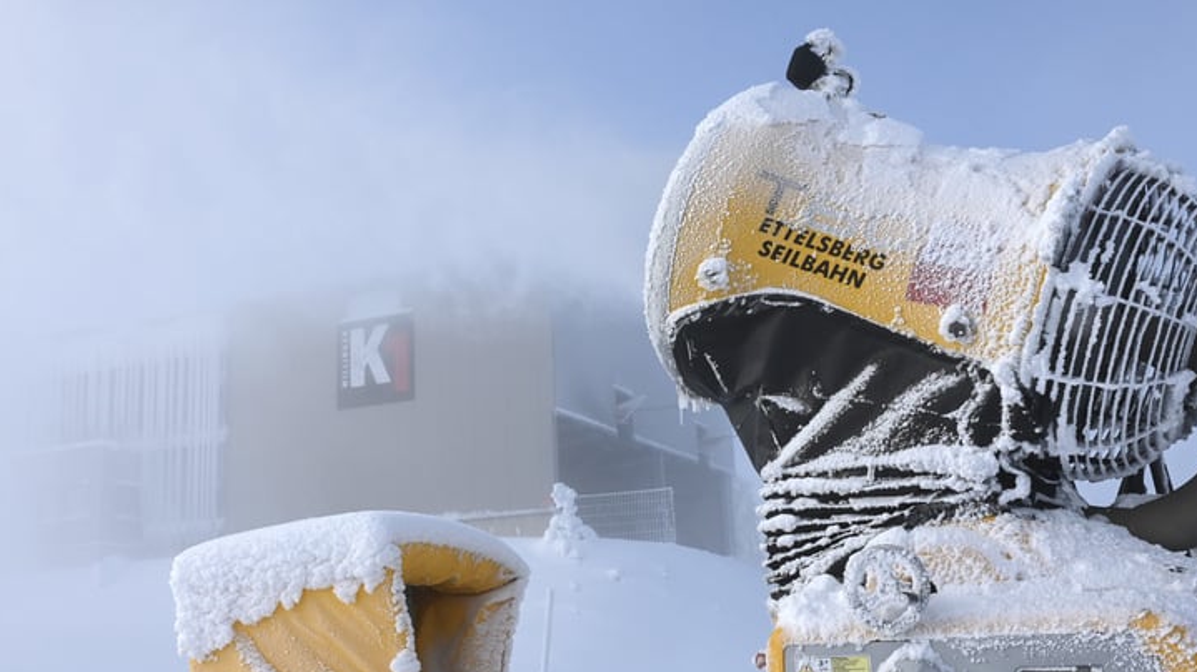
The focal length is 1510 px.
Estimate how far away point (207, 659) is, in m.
4.308
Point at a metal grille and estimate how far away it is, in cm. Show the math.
Location: (1127, 321)
Edge pixels: (1091, 478), (1161, 175)
Size in the image = √((1161 − 1091)² + (478 − 175)²) = 311 px
True size ≈ 67.9 cm
Distance = focal length × true size / size in the image = 1510 × 67.9 / 311 = 329.7 cm
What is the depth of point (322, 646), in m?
4.238
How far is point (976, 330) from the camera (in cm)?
326.8
